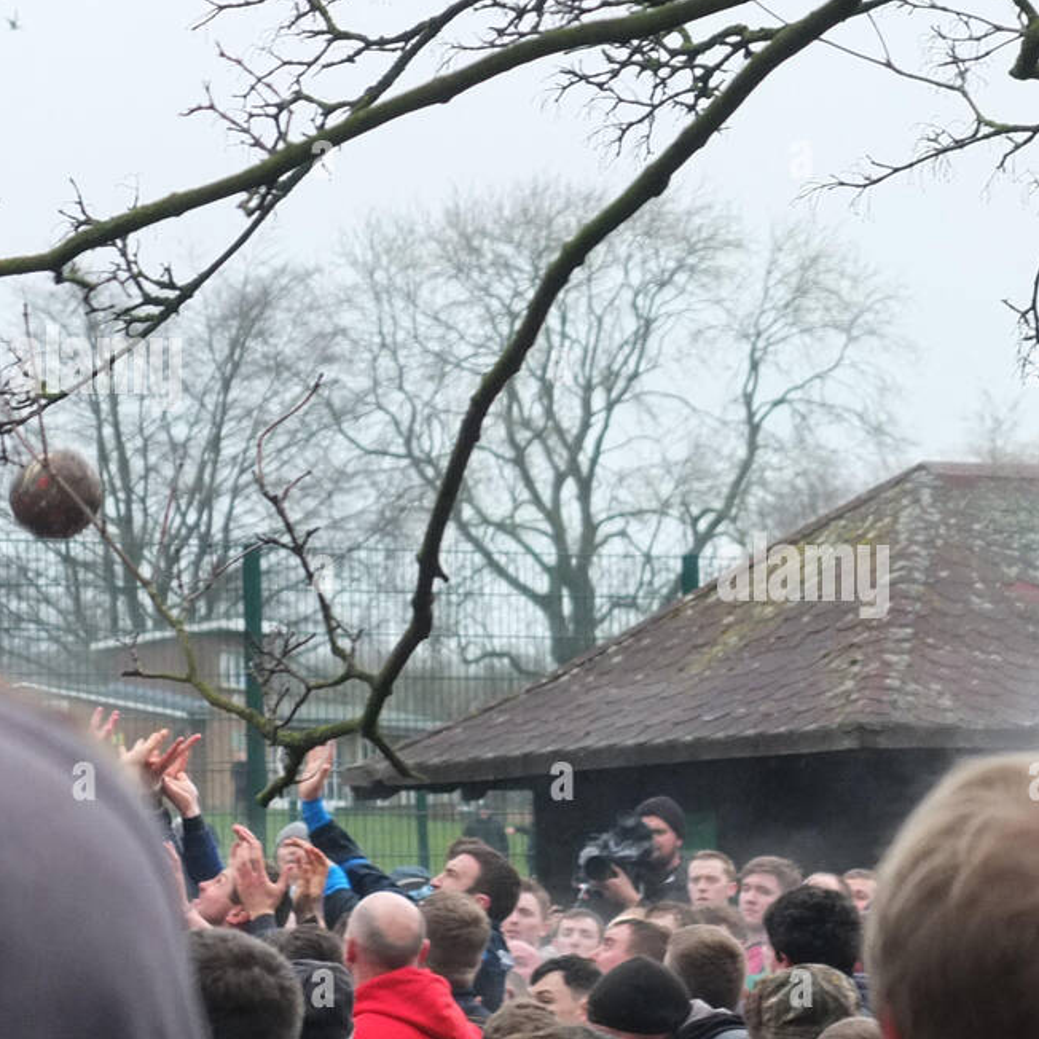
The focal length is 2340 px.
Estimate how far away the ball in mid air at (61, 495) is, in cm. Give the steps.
Edges: (8, 495), (104, 495)
Actual size: about 27.4 cm
Apparent size = 104 - 8 = 96 px
Distance from the camera = focal length * actual size / apparent size = 2340 * 27.4 / 96 = 667.9 cm
